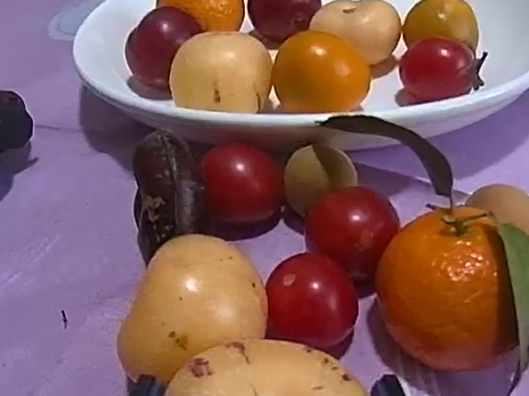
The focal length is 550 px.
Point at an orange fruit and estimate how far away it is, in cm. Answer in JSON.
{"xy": [444, 289], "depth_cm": 13.0}
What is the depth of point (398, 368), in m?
0.151
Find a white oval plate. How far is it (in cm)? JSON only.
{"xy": [519, 28], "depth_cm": 25.4}
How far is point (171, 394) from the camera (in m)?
0.112
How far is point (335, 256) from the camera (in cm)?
16.0
